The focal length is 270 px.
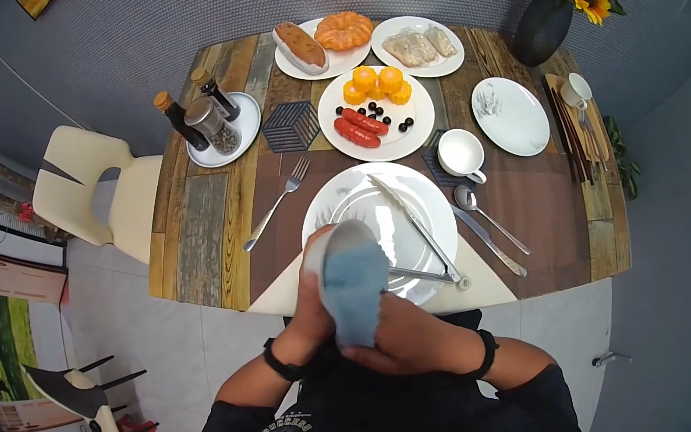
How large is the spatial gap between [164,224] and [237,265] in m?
0.215

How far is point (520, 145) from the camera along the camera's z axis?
0.470 meters

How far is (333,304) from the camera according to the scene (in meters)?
0.262

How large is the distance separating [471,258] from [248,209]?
1.369ft

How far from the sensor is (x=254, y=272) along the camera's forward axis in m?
0.462

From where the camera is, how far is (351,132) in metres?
0.468

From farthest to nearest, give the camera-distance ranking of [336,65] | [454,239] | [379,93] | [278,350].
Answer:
[336,65] > [379,93] > [454,239] > [278,350]

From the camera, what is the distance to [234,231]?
48.2 centimetres

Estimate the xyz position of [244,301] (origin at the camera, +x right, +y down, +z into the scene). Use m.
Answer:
(-0.182, 0.155, 0.451)

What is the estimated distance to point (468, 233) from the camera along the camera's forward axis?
0.441 metres

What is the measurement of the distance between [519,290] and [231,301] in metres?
0.537

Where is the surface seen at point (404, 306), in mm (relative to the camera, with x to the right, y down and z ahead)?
(67, 103, 293)

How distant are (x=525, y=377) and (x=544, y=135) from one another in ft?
1.589

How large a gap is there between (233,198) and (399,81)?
38.7 cm

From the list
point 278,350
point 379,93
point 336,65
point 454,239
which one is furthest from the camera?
point 336,65

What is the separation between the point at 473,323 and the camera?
591 millimetres

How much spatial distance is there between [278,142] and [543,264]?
0.586 metres

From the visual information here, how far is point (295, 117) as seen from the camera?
52.6cm

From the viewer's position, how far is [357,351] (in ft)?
0.884

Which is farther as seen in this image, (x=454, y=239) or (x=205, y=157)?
(x=205, y=157)

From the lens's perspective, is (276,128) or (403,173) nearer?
(403,173)

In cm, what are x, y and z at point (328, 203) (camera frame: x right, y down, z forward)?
(-3.0, -2.1, 46.4)
